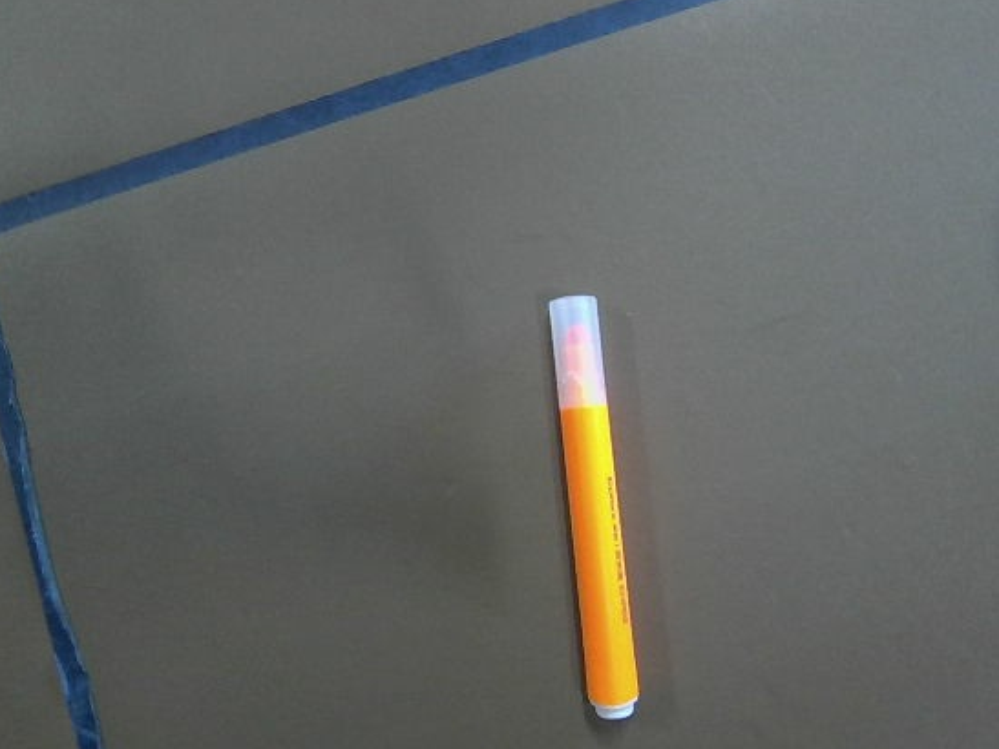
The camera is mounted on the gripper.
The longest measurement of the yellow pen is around 5.3 in.
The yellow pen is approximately 0.6 in in width.
